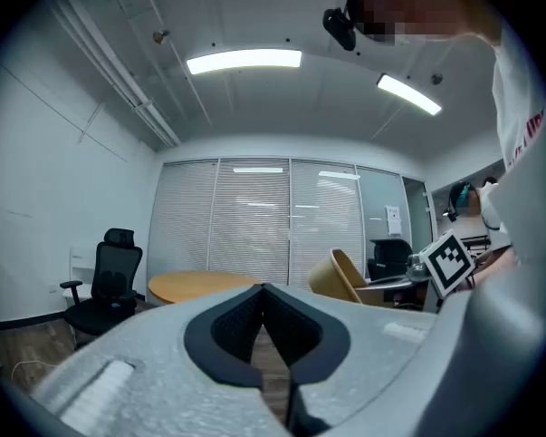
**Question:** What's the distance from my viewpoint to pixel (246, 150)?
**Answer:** 2.03 m

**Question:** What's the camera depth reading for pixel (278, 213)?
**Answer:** 1.86 m

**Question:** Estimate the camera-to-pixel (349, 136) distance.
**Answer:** 2.14 m

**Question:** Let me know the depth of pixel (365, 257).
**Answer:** 1.76 m

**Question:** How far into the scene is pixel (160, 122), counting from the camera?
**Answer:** 1.46 m

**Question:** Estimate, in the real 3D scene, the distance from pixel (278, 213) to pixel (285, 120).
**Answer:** 1.74 m

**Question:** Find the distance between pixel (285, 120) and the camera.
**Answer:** 2.15 m

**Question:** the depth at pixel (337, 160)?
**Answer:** 2.01 m

